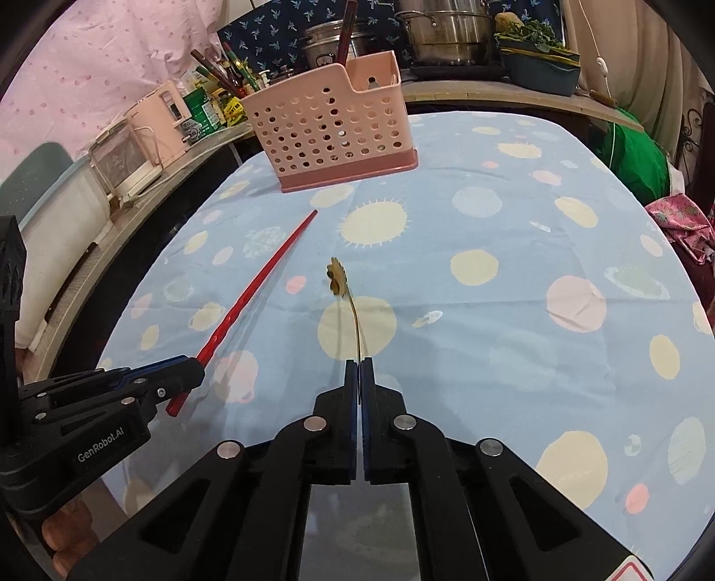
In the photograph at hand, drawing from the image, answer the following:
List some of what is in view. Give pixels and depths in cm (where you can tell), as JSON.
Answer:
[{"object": "blue tub", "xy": [541, 67]}, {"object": "basket", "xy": [330, 130], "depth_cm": 26.7}, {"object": "green bag", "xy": [634, 161]}]

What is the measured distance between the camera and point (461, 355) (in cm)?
14.9

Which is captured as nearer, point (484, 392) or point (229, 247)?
point (484, 392)

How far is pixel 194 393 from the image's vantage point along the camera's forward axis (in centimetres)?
18.0

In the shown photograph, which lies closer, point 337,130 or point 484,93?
point 337,130

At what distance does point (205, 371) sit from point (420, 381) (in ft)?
0.532

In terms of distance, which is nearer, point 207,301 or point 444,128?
point 207,301

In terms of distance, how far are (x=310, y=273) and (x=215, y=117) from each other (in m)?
0.874

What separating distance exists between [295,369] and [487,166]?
284 mm

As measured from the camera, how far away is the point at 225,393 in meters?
0.174

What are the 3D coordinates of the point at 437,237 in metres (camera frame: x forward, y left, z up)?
(0.212, -0.063, 0.051)

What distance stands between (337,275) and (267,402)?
0.339 feet

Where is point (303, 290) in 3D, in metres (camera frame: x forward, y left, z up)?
(0.216, 0.044, 0.008)

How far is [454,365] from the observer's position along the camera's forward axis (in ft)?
0.483

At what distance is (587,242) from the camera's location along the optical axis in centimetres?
16.7

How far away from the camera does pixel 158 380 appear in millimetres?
116

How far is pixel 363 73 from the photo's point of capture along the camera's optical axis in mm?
251

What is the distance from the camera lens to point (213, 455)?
0.195 feet
